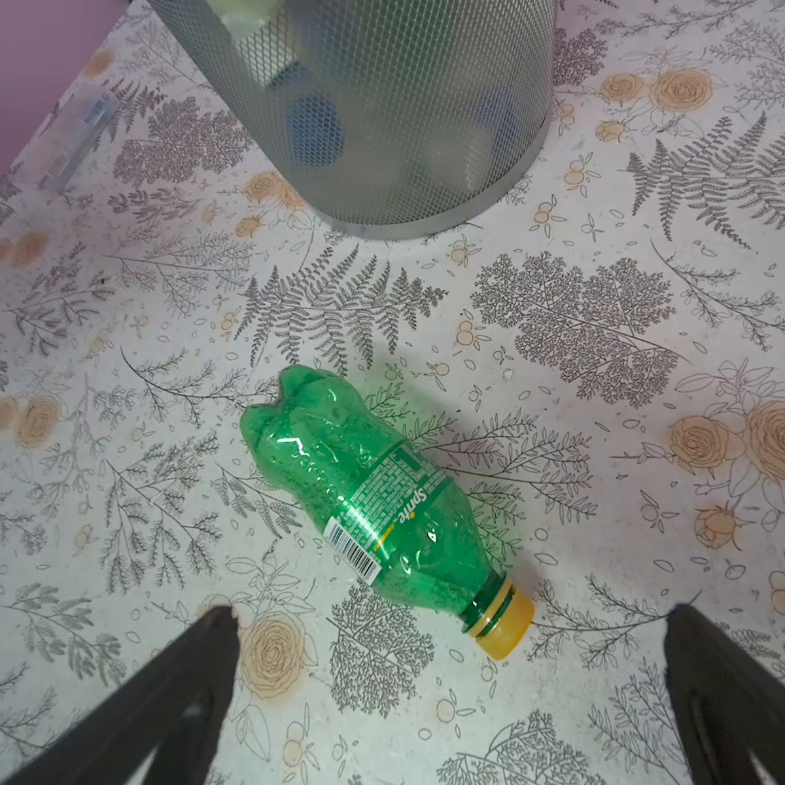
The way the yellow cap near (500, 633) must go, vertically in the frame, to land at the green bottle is up.
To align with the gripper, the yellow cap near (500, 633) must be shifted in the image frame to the left.
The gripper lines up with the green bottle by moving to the left.
